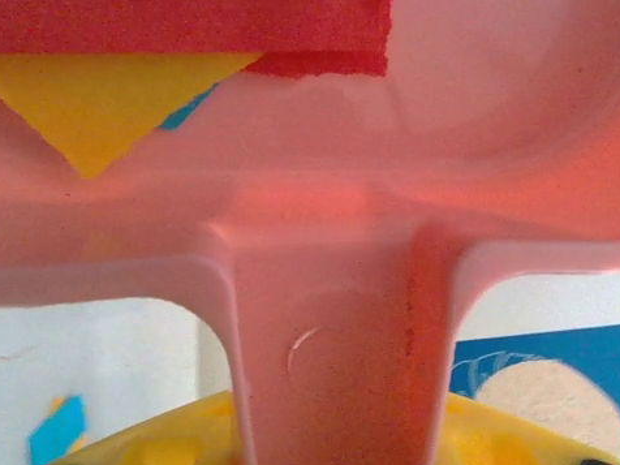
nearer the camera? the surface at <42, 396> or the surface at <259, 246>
The surface at <259, 246>.
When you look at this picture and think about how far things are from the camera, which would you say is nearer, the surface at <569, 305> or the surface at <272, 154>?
The surface at <272, 154>.
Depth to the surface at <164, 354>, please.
Approximately 76.8 cm.
